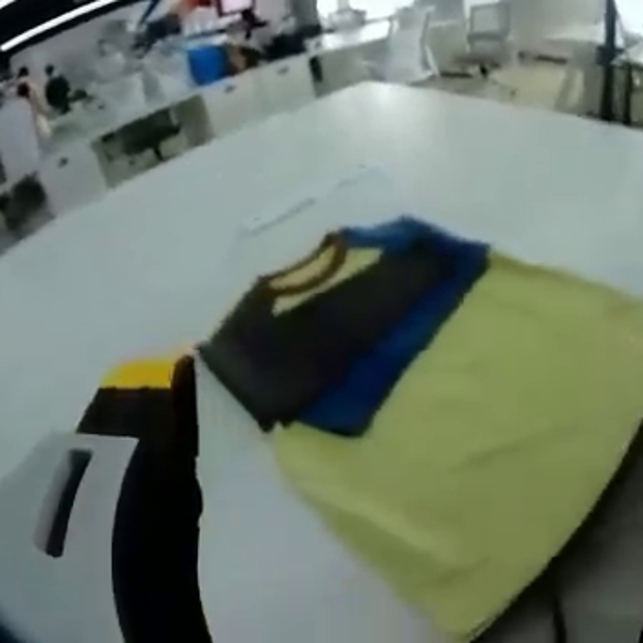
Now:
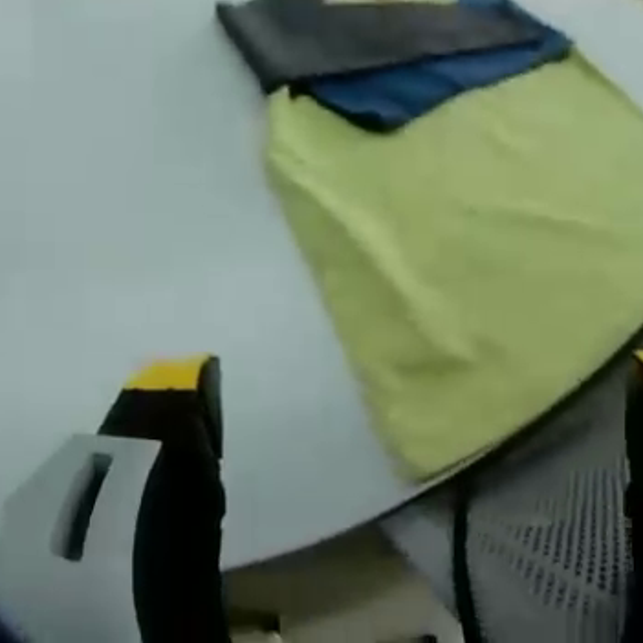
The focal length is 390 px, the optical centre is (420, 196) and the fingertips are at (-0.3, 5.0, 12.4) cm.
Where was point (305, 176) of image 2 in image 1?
[321, 491]
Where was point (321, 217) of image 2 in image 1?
[342, 513]
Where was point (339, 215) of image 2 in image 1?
[354, 509]
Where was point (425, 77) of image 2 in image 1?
[376, 363]
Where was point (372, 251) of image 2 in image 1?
[386, 526]
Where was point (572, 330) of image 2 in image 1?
[545, 517]
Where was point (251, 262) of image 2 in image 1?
[311, 552]
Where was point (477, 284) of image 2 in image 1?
[463, 518]
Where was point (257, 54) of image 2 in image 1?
[246, 397]
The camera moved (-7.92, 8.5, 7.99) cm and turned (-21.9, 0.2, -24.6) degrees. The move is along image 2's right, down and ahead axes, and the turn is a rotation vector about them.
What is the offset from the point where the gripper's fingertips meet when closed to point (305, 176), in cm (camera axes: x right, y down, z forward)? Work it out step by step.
Match in image 1: (321, 491)
Lens distortion: too large to triangulate
Estimated depth ≈ 20.5 cm
Right of the camera ≈ -6.3 cm
Down from the camera ≈ -1.1 cm
From the fingertips = (right, down, depth) - fingertips = (-6.3, -1.1, 20.5) - (-0.3, 5.0, 12.4) = (-6.0, -6.1, 8.1) cm
Between the fingers? no
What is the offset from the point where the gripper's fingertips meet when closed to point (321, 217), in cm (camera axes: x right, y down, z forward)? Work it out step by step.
Match in image 1: (342, 513)
Lens distortion: too large to triangulate
Estimated depth ≈ 19.3 cm
Right of the camera = (x - centre x) * depth / focal length = (321 - 420) * 19.3 / 390 = -4.9 cm
Down from the camera = (y - centre y) * depth / focal length = (217 - 196) * 19.3 / 390 = 1.0 cm
From the fingertips = (right, down, depth) - fingertips = (-4.9, 1.0, 19.3) - (-0.3, 5.0, 12.4) = (-4.6, -4.0, 6.9) cm
Between the fingers? no
